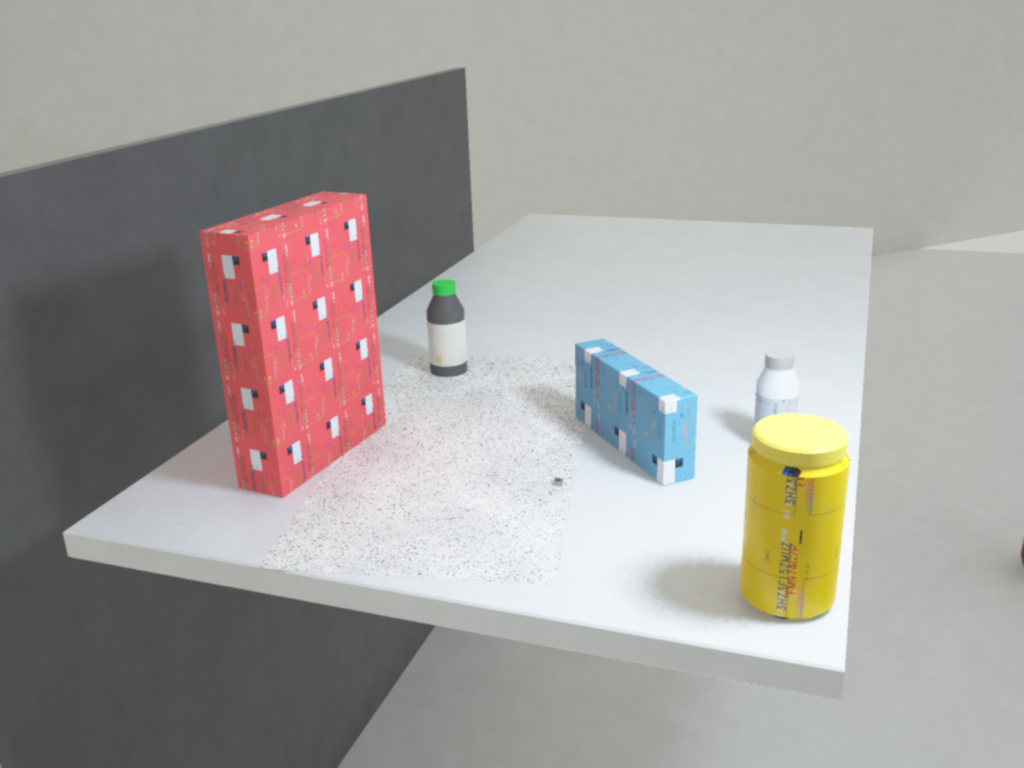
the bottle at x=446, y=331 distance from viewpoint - 127cm.
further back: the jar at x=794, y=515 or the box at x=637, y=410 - The box.
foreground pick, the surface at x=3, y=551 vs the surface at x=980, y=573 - The surface at x=3, y=551.
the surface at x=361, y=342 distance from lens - 109cm.
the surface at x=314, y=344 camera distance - 101cm.
